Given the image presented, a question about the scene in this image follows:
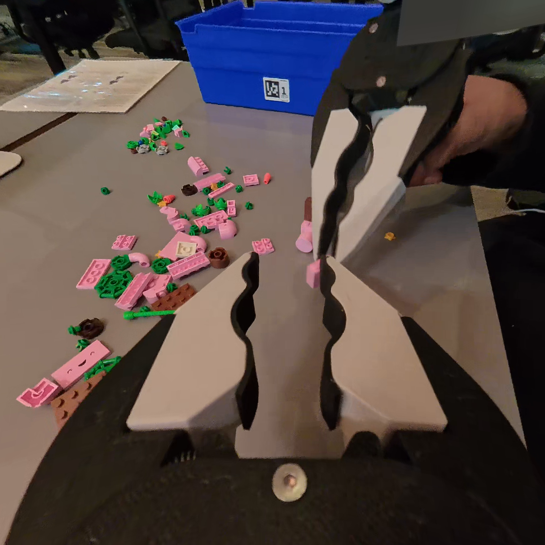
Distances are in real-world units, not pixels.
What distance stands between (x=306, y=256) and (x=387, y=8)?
175 millimetres

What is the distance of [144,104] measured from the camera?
0.518 meters

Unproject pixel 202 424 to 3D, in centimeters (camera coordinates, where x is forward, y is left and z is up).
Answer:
(6.3, 1.5, -3.3)

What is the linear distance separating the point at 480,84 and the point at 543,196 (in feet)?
0.563

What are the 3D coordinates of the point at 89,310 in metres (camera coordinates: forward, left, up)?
(0.235, 0.139, -0.030)

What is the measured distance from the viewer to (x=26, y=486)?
159 millimetres

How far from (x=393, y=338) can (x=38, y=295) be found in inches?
10.90

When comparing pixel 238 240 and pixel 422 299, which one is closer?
pixel 422 299

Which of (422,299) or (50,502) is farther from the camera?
(422,299)

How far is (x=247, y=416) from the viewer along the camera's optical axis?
0.072 m

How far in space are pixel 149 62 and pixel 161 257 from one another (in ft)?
2.048

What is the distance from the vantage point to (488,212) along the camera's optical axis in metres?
0.315

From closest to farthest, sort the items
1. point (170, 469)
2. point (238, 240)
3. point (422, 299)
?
point (170, 469) → point (422, 299) → point (238, 240)

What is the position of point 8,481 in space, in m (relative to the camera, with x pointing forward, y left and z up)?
(0.161, 0.139, -0.112)

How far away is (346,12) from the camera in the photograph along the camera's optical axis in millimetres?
502

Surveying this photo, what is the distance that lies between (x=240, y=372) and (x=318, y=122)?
188 mm

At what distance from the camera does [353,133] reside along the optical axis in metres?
0.184

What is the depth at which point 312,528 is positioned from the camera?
43 mm

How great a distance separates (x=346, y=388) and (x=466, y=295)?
0.202m

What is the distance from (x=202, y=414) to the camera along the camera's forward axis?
6.5 cm

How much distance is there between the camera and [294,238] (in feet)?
0.901

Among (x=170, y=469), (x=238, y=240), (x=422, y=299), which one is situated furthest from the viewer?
(x=238, y=240)
